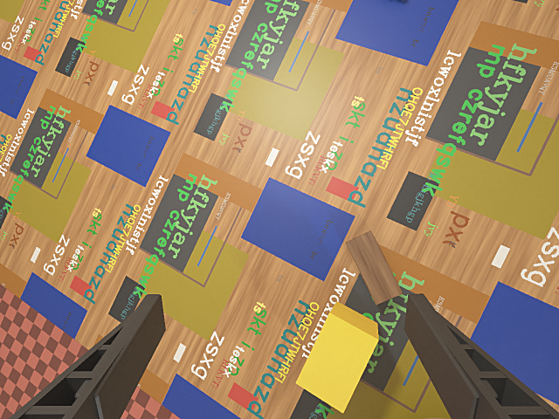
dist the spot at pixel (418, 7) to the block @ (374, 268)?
20.0 centimeters
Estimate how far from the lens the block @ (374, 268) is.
23.5 centimeters
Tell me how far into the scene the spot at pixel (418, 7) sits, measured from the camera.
25.9 centimeters
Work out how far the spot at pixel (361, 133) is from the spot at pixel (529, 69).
11.9 centimeters
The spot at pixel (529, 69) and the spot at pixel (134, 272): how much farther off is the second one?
6.4 centimeters
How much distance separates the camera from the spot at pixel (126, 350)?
8.5 centimeters
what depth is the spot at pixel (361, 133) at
26.0 centimeters
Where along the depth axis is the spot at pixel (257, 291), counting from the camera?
26.8 centimeters
